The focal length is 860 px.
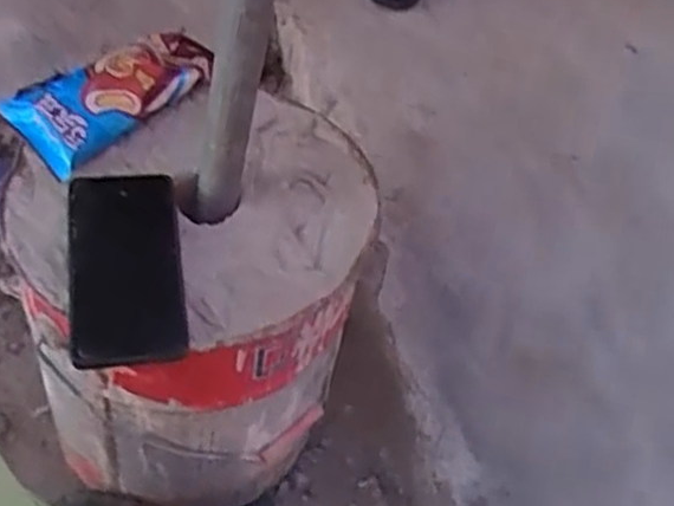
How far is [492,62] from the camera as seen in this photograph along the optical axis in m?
1.084

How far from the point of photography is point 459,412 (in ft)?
2.984

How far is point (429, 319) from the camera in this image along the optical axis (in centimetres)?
95.5

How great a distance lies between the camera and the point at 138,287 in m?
0.603

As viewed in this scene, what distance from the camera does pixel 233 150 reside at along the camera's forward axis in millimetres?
660

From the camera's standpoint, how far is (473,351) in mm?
940

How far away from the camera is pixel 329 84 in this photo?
1.125 meters

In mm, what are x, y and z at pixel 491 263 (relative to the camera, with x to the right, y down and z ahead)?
(174, 11, 965)

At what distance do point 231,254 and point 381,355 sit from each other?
33.0 cm

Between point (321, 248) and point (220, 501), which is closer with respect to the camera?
point (321, 248)

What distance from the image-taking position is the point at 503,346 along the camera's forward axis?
3.102 feet

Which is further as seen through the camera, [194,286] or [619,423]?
[619,423]

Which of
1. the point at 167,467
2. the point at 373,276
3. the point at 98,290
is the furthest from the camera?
the point at 373,276

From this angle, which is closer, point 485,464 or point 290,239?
point 290,239

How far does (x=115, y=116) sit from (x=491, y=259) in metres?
0.455

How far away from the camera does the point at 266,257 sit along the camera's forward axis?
67.1 centimetres

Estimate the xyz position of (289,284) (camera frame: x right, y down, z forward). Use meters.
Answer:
(-0.036, 0.024, 0.655)

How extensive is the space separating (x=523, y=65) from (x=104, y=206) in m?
0.606

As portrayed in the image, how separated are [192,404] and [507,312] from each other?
41.5 centimetres

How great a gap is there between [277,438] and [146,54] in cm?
36.6

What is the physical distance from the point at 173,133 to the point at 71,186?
121mm

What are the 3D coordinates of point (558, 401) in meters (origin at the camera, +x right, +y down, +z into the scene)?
(0.243, 0.162, 0.934)

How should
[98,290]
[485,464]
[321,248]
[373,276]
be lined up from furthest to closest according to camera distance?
[373,276] → [485,464] → [321,248] → [98,290]
